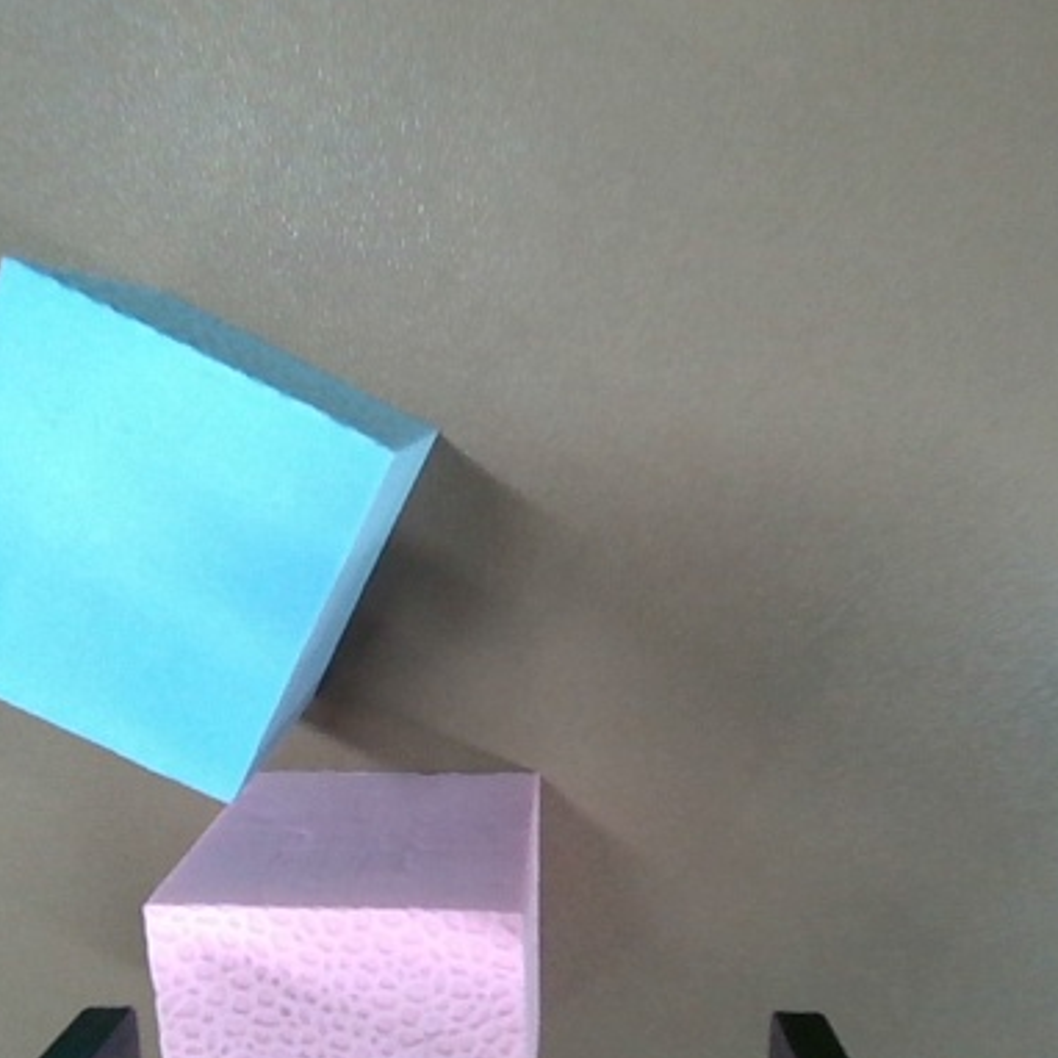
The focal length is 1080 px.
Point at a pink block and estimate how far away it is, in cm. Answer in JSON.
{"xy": [342, 934], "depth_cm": 16.9}
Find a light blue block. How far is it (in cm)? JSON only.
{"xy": [164, 502], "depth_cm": 15.4}
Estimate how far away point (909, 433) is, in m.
0.206
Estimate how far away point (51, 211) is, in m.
0.200
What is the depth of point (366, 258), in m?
0.201
